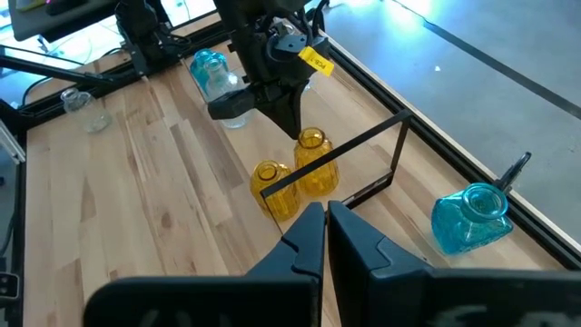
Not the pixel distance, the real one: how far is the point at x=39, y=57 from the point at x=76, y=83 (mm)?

The distance is about 121 millimetres.

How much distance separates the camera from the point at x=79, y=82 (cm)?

Approximately 70.4 centimetres.

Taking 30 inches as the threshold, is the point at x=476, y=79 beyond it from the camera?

yes

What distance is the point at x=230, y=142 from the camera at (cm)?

The depth is 54.8 centimetres.

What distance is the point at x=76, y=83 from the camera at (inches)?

The camera is 27.8 inches from the point at x=76, y=83.

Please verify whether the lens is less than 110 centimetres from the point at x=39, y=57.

yes

